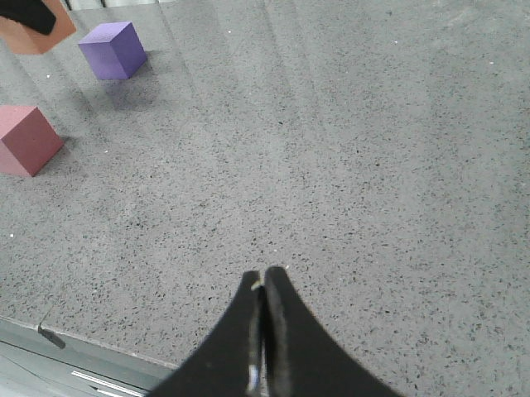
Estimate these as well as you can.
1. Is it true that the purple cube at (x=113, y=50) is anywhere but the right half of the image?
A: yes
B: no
A
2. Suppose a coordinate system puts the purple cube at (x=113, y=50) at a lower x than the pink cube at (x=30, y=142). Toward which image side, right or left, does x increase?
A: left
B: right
A
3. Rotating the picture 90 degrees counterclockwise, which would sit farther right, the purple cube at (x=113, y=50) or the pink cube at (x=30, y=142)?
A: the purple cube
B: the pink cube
B
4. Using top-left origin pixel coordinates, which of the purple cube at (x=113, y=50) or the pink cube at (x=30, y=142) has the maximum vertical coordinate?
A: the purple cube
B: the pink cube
B
